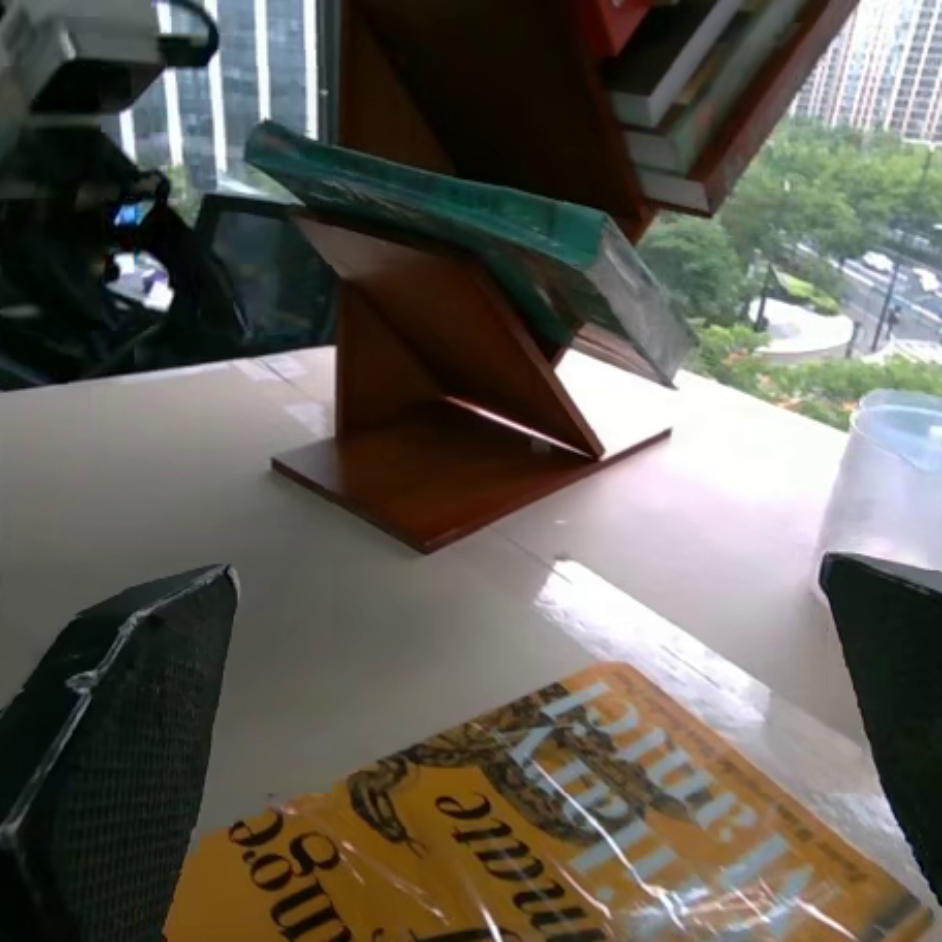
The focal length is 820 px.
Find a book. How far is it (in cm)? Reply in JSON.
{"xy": [465, 217], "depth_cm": 36.0}
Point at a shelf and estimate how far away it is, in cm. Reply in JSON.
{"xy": [443, 391], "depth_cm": 62.0}
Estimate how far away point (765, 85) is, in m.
0.40
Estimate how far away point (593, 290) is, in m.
0.36
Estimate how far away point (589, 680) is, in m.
0.36
